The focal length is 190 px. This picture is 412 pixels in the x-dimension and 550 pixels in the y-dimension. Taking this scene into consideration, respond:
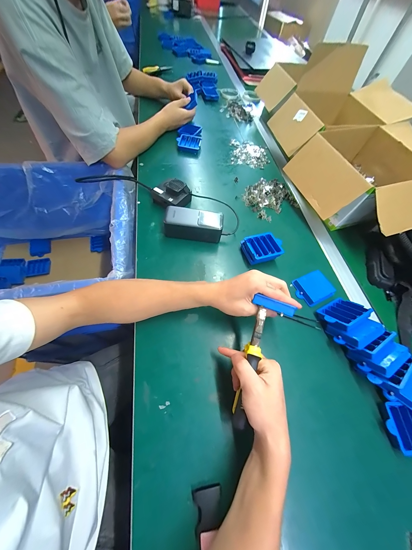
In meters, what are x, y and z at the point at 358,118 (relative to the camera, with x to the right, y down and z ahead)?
(0.513, -0.527, 0.642)

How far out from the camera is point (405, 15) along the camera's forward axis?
0.757 metres

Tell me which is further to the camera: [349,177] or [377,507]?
[349,177]

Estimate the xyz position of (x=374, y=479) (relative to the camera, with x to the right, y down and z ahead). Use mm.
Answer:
(240, 292, 272)

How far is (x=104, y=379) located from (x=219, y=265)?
0.385 metres

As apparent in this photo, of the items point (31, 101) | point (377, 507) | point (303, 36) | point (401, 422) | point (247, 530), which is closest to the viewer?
point (247, 530)

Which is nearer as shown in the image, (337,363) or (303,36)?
(337,363)

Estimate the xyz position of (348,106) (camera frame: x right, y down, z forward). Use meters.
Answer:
(0.464, -0.549, 0.623)

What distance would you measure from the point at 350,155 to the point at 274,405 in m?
0.703

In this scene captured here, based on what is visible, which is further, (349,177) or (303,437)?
(349,177)

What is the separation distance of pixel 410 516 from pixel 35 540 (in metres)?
0.470

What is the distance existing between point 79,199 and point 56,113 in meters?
0.204

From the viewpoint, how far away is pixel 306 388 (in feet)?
1.066

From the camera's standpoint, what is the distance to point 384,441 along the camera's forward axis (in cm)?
29.7

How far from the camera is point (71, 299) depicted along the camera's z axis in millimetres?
296

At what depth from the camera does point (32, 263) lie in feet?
2.163

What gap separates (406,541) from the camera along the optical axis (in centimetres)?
24.6

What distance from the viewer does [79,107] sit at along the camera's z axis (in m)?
0.426

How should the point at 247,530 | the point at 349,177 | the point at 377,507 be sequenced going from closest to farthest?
the point at 247,530
the point at 377,507
the point at 349,177

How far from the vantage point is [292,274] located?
17.11 inches

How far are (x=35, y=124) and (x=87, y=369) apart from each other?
0.698 metres

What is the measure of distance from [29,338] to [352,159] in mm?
857

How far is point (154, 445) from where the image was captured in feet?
0.894
